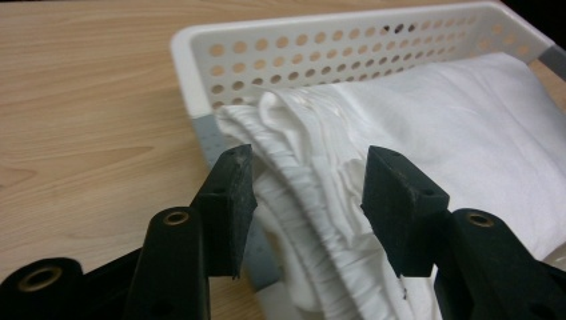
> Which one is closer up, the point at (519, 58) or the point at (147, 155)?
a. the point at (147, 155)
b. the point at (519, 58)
a.
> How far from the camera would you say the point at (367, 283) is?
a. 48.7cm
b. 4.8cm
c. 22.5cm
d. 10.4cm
d.
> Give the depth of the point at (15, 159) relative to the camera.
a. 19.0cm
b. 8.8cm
a.
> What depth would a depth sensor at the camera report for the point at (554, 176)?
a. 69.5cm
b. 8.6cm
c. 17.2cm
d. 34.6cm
c.
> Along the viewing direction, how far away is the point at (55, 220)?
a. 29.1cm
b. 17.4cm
b.
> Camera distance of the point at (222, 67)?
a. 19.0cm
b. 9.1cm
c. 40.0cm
a.
